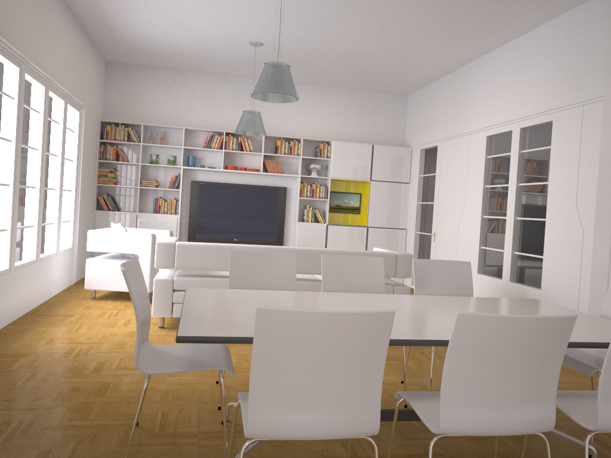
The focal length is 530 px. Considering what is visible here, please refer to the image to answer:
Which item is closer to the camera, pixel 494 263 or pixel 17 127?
pixel 17 127

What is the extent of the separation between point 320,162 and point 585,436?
273 inches

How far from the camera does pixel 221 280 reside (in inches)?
204

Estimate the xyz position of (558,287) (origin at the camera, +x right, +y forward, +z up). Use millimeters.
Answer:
(2613, 5459, -715)

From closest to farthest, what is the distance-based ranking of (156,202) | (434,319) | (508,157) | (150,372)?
(150,372)
(434,319)
(508,157)
(156,202)

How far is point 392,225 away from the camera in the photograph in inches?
375

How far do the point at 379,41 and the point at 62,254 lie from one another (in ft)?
16.1

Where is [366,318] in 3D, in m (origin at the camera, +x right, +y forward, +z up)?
(0.20, 1.76, -0.33)

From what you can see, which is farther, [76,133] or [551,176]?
[76,133]

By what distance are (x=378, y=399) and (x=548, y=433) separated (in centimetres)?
155

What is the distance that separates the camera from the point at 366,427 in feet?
6.09

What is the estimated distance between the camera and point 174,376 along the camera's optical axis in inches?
149

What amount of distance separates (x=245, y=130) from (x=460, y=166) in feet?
10.3

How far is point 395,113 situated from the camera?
9.88 metres

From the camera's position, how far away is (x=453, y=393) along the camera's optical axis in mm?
1925

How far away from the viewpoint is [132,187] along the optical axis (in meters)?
8.67

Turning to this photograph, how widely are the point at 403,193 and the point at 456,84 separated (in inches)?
89.6

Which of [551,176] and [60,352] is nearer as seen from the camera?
[60,352]

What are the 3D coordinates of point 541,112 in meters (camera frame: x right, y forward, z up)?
(2.61, 5.85, 1.17)

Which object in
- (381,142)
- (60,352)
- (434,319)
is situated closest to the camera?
(434,319)

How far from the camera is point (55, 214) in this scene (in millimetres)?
6443

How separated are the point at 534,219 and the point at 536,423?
175 inches

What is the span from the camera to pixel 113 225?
21.6 feet
